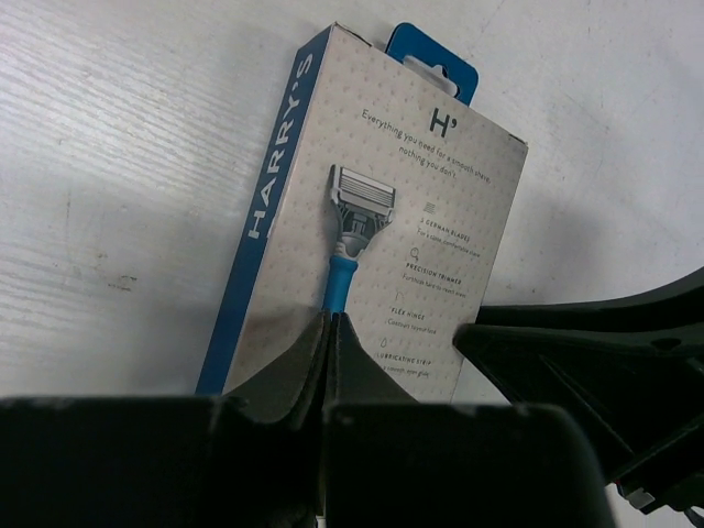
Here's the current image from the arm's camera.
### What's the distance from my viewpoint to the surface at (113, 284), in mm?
Around 158 mm.

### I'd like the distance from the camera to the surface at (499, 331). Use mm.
Around 191 mm.

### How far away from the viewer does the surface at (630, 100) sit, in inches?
Around 11.7 in.

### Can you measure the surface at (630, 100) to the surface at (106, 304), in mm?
Around 344 mm.

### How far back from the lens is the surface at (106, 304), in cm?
Around 15.8 cm.

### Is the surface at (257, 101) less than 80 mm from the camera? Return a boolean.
False

